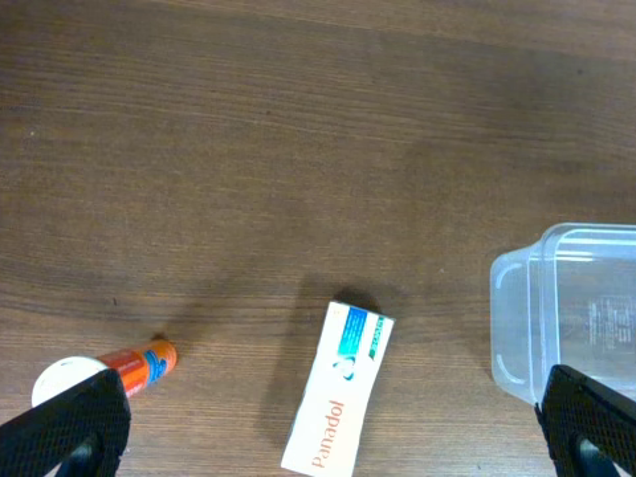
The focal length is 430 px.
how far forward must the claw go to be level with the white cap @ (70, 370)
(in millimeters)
75
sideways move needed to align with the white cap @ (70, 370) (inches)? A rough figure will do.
5 left
